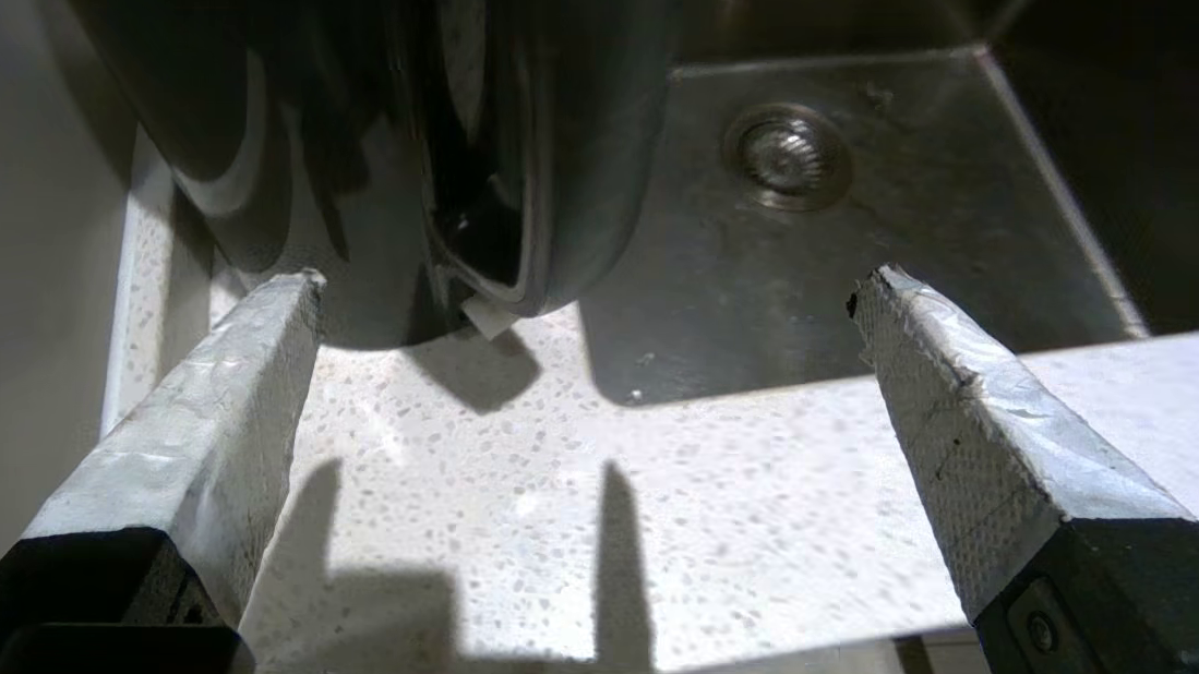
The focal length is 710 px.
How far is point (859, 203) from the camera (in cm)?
61.6
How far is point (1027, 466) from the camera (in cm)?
8.4
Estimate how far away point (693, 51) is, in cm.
64.8
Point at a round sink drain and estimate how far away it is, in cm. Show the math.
Location: (784, 149)
Edge pixels: (752, 109), (828, 204)
Apparent span = √((828 − 752)² + (204 − 109)²) = 122 px
Actual span ≈ 11.2 cm
Distance = focal length × actual span ÷ apparent span = 710 × 11.2 ÷ 122 = 65.2 cm
